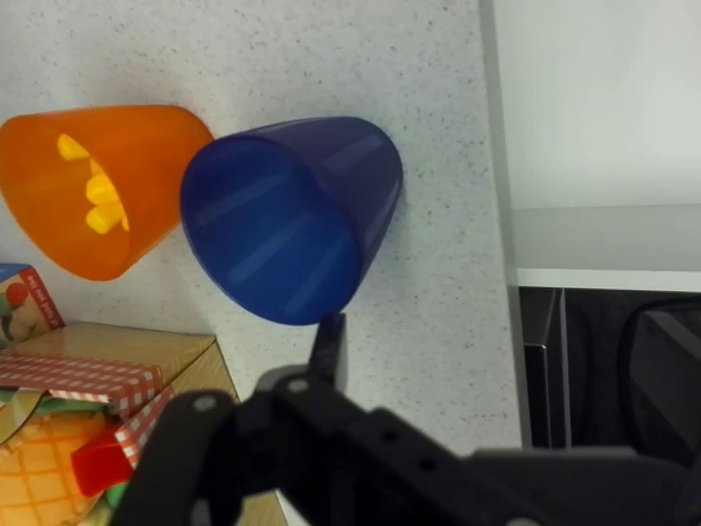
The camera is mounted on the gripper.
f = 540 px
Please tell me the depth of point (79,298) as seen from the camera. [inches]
Point (79,298) sits about 16.4 inches away.

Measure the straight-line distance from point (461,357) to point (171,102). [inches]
Roughly 8.0 inches.

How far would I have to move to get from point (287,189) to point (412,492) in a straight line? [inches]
Just about 7.6 inches.

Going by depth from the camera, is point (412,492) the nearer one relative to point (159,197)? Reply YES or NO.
YES

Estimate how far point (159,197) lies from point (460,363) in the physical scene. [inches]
Straight line: 6.8 inches.

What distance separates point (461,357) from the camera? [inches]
Roughly 11.3 inches from the viewpoint.

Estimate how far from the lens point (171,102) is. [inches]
Around 11.2 inches.

